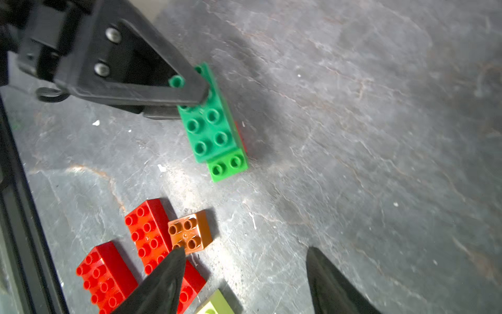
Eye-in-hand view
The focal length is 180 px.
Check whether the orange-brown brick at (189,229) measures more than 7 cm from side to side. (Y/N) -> N.
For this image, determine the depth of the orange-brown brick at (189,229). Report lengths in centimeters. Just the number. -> 16.1
